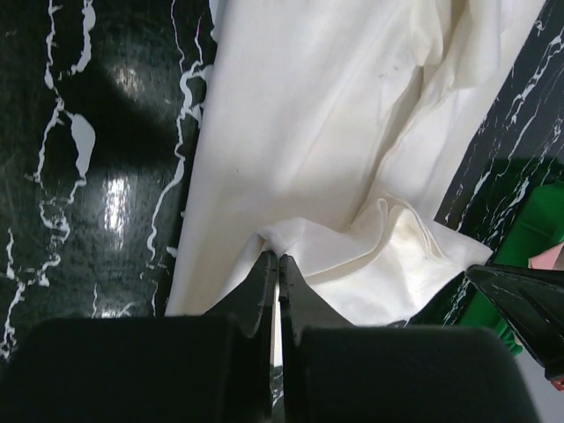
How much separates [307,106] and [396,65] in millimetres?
65

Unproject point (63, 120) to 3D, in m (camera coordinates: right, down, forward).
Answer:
(-0.087, -0.038, 0.135)

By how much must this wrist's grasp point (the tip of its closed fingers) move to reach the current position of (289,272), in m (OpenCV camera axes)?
(0.004, 0.000, -0.037)

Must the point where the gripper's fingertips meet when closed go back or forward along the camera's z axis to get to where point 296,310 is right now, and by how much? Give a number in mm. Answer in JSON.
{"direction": "back", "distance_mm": 67}

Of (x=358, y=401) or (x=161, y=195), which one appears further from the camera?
(x=161, y=195)

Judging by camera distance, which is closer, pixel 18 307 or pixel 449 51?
pixel 18 307

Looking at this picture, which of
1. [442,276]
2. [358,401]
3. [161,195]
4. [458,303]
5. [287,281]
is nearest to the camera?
[358,401]

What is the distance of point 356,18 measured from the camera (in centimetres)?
17.8

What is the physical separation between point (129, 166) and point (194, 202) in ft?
0.122

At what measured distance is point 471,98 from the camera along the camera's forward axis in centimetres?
26.6

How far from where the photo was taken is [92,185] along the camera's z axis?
15.3cm

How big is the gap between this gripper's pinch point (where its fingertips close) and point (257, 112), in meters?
0.077

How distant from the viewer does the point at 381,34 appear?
190mm

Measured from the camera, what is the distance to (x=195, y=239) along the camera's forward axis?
0.191 meters

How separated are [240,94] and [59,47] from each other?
0.074 metres

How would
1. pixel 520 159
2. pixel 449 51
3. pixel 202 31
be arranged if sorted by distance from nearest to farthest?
pixel 202 31
pixel 449 51
pixel 520 159

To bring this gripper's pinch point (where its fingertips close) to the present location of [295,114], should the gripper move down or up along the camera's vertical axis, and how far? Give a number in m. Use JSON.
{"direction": "up", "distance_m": 0.074}

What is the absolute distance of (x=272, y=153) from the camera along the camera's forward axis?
189mm

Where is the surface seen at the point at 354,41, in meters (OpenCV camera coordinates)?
(0.038, -0.093, 0.184)

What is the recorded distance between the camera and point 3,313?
0.521 ft

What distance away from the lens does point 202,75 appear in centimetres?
15.6

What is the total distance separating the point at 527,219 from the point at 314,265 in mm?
407

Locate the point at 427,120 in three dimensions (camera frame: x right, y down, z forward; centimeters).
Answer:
(10.4, -6.8, 24.5)

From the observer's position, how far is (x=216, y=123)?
0.549 ft

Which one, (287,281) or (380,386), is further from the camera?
(287,281)

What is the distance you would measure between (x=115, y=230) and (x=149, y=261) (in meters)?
0.028
